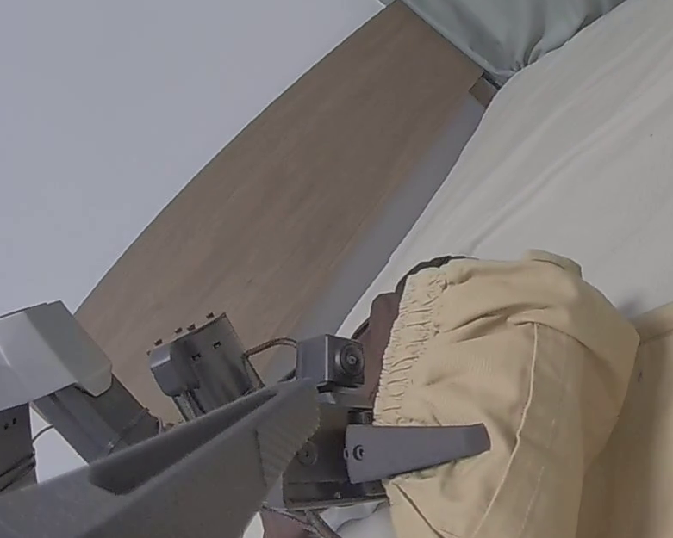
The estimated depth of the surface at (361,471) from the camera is 21.9 centimetres.
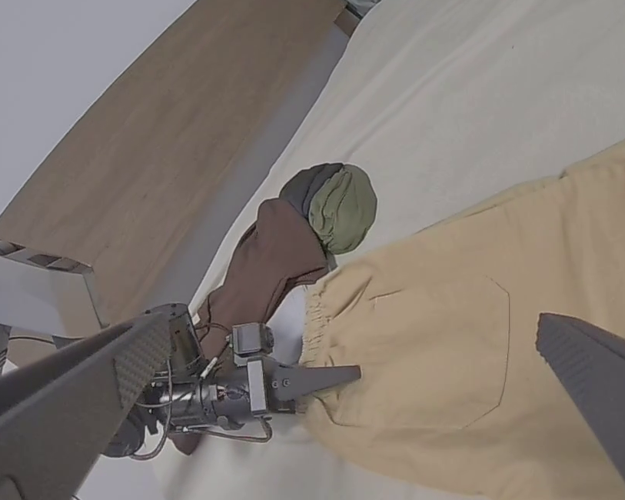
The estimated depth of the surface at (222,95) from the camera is 107.8 centimetres.
